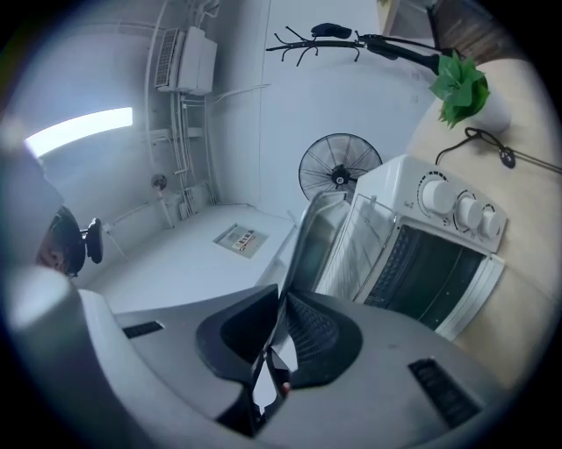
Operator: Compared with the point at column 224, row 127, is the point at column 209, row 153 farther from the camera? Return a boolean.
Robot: true
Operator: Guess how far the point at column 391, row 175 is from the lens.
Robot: approx. 0.13 m
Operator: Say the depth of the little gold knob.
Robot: No little gold knob in view, so I can't say.
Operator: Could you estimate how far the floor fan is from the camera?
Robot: approx. 1.12 m
